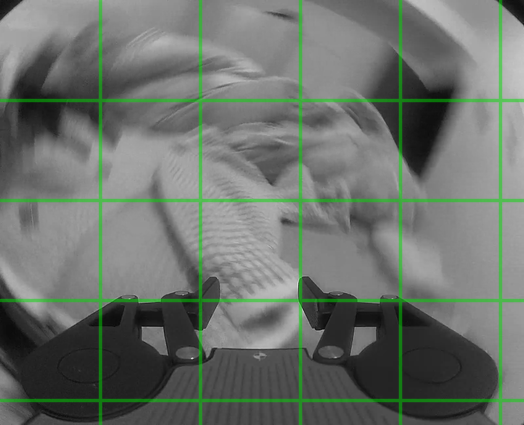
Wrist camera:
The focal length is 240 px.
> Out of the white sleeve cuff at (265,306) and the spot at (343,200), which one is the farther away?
the spot at (343,200)
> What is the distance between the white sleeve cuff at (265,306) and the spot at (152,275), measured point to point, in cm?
12.4 cm
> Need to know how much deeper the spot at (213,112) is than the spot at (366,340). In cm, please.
41.4 cm
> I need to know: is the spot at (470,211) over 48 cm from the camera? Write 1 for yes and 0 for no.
1
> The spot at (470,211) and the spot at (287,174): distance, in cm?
137.0 cm
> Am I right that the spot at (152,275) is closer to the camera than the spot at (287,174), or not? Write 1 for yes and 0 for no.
1
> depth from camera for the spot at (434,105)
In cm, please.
181.6 cm
